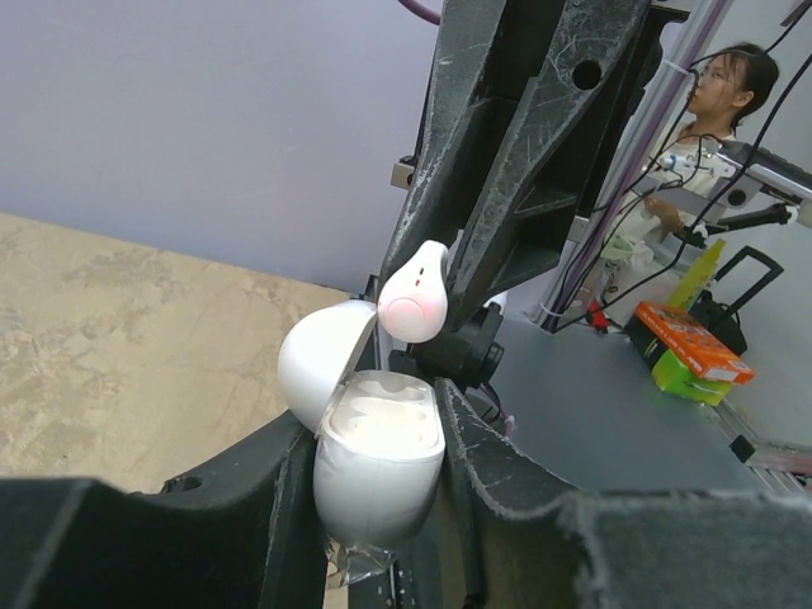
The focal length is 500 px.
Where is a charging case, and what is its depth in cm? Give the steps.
Location: (373, 419)
Edge pixels: (333, 307), (401, 539)
Apparent span = √((401 − 333)² + (539 − 307)²) = 242 px
Physical span ≈ 4.7 cm
Depth = focal length × physical span / apparent span = 500 × 4.7 / 242 = 9.7 cm
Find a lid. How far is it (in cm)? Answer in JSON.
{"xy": [320, 354], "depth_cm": 9.4}
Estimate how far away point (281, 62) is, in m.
0.608
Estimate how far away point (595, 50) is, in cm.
13.5
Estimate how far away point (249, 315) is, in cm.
61.0
